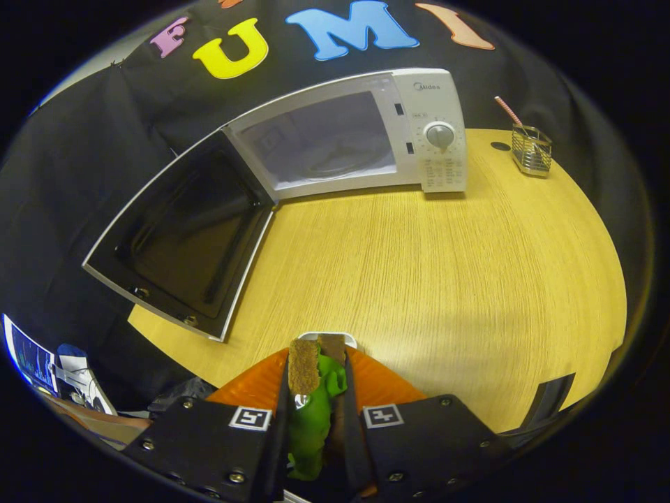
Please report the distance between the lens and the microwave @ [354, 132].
roughly 33.9 cm
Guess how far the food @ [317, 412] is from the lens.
roughly 7.9 cm
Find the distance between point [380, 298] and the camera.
roughly 28.2 cm
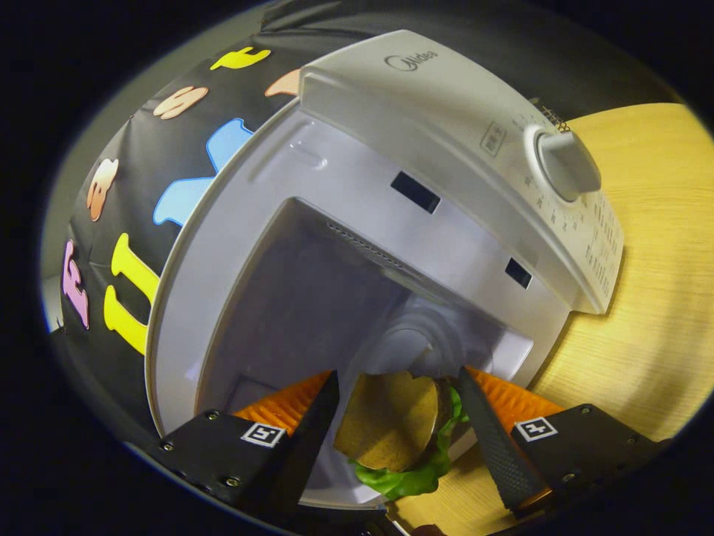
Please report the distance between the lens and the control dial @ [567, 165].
roughly 6.8 cm
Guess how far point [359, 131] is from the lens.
roughly 8.6 cm
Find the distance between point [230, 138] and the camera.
roughly 48.1 cm
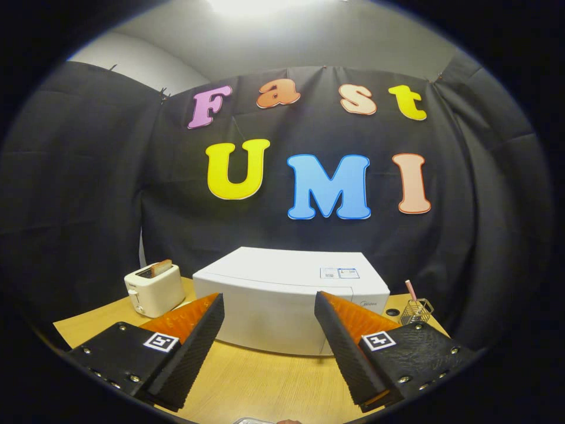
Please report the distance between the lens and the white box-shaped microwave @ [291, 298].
roughly 30.0 cm
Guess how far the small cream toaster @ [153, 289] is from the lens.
roughly 44.9 cm
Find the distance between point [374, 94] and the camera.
roughly 73.2 cm
